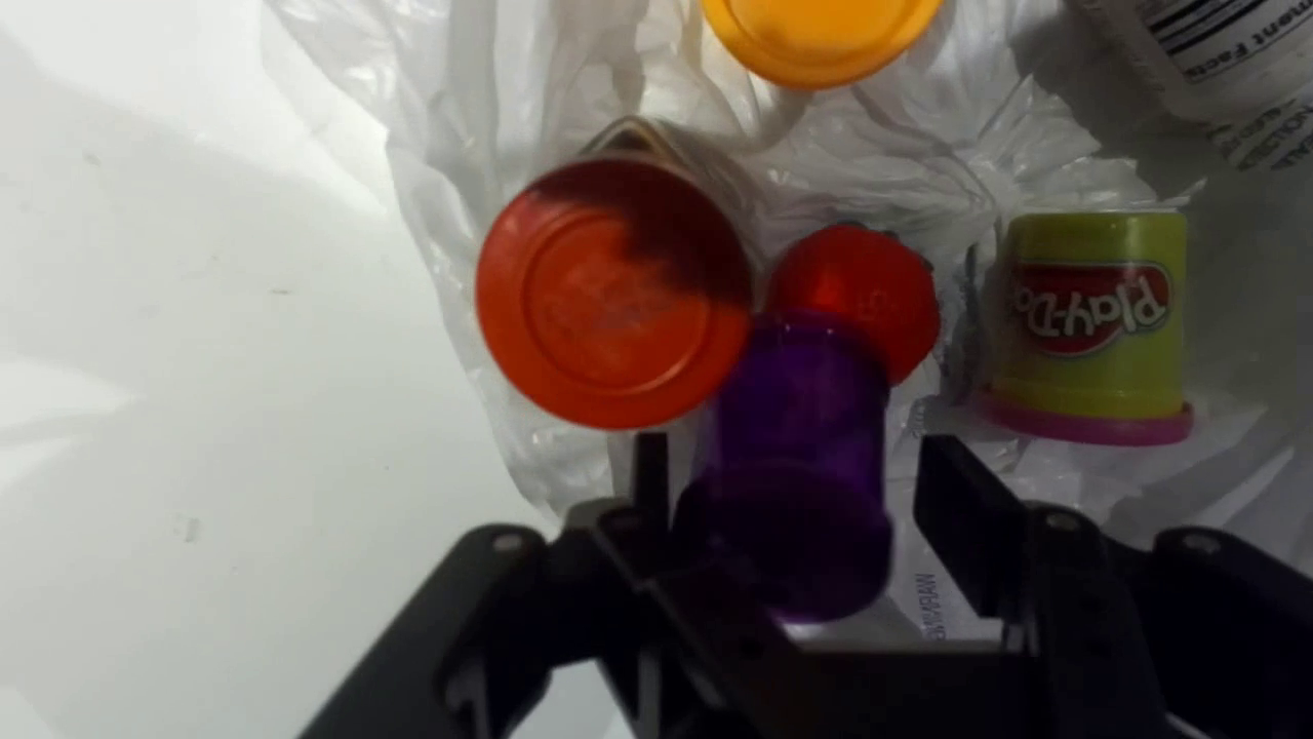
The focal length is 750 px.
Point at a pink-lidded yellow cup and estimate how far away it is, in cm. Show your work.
Position in the image: (1082, 388)
Edges: (1085, 214), (1085, 442)
Size in the image = 442 - 214 = 228 px
Physical size ≈ 5.5 cm
Distance = focal length × physical size / size in the image = 750 × 5.5 / 228 = 18.1 cm
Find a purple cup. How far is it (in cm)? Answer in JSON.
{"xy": [782, 514], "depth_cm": 14.4}
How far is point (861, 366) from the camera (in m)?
0.174
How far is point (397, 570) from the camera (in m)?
0.266
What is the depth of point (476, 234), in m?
0.225
